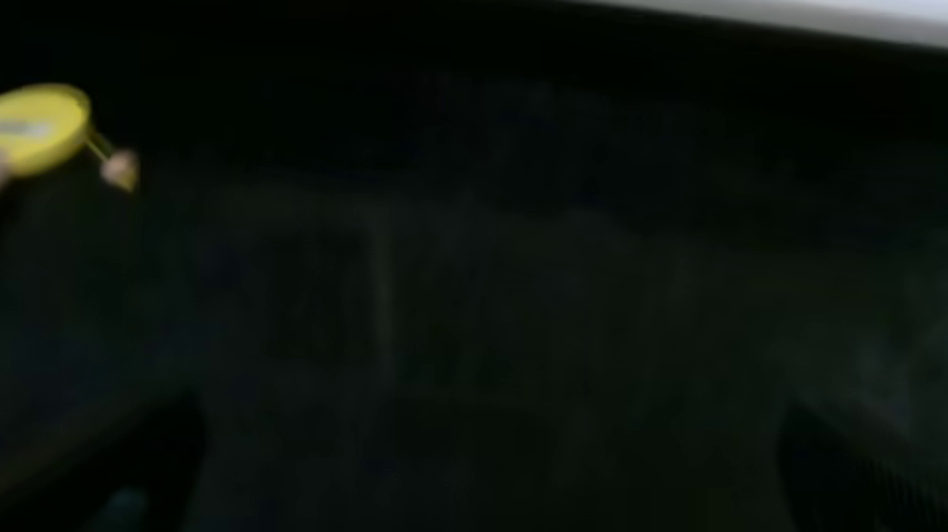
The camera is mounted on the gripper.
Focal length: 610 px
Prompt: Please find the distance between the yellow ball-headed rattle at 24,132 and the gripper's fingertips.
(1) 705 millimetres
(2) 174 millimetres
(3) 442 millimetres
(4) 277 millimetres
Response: 4

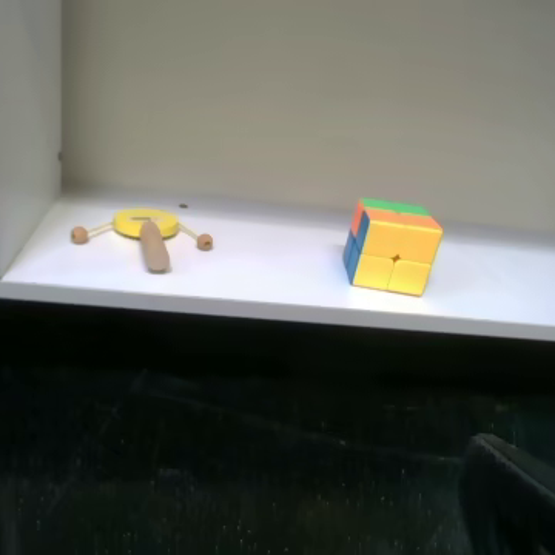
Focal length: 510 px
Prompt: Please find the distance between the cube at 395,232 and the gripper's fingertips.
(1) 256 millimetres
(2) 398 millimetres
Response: 1

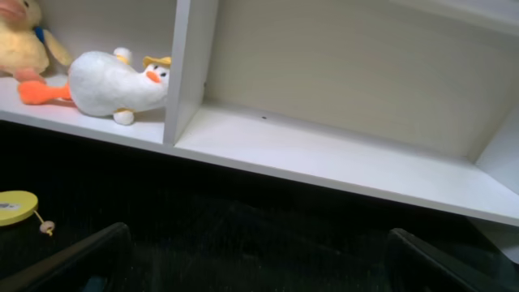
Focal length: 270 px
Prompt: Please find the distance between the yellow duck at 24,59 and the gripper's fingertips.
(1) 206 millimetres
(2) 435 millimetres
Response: 2

